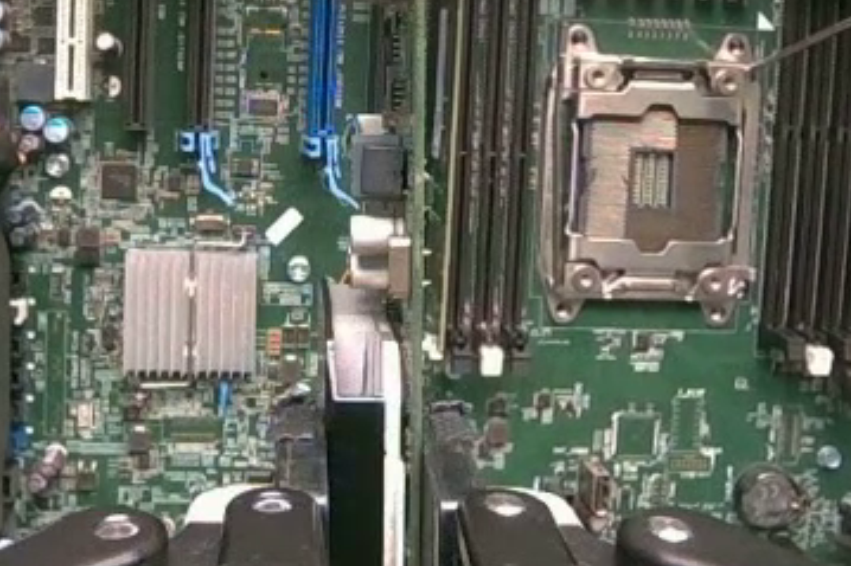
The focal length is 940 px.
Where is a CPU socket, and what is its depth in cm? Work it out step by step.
Pixel: (653, 140)
Opposite edges: (645, 299), (652, 60)
Span in the image = √((652 - 645)² + (299 - 60)²) = 239 px
True span ≈ 8.3 cm
Depth = focal length · true span / span in the image = 940 · 8.3 / 239 = 32.6 cm
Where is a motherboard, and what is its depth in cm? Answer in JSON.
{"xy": [551, 103], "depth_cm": 31.8}
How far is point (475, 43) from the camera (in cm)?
31.5
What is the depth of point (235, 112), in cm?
31.4
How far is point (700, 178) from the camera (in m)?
0.324
